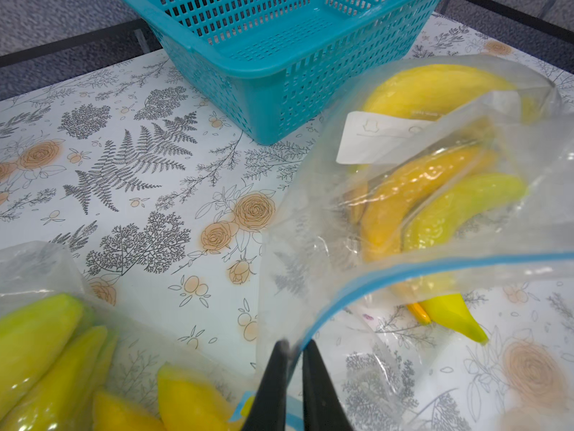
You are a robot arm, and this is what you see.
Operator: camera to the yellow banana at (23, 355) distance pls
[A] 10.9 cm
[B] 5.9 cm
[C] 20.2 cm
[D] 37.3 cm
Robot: [A]
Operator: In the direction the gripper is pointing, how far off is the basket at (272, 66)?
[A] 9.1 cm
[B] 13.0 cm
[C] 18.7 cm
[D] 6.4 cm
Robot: [B]
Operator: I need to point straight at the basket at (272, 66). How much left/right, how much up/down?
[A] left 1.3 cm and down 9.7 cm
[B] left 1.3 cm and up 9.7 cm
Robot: [B]
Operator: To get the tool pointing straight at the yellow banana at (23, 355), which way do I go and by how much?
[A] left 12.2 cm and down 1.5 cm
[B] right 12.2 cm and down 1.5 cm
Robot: [A]
